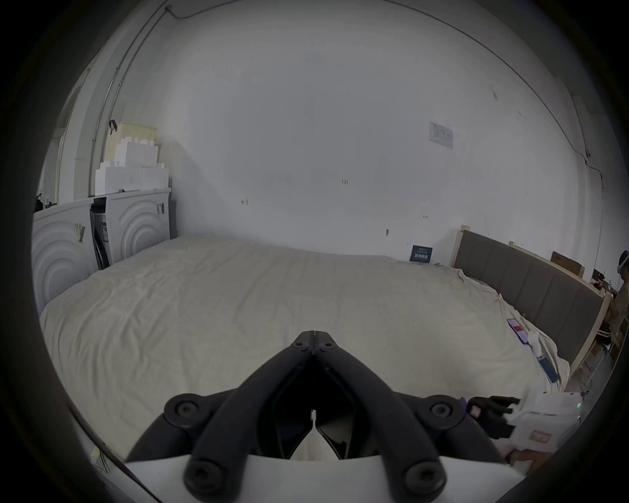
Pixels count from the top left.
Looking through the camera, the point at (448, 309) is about 60 centimetres away.
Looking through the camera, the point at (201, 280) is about 61 centimetres away.
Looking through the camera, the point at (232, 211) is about 119 centimetres away.
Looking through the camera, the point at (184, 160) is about 108 centimetres away.
